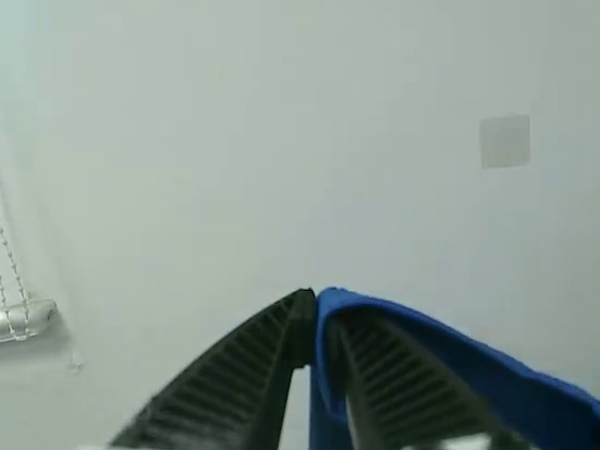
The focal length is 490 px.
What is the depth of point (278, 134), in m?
0.539
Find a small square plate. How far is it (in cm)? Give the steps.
Location: (506, 141)
Endpoints: (479, 141), (529, 141)
Apparent size = 529 - 479 = 50 px
Real size ≈ 5.8 cm
Depth = focal length * real size / apparent size = 490 * 5.8 / 50 = 56.8 cm
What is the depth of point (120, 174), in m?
0.533
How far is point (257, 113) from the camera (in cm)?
53.3
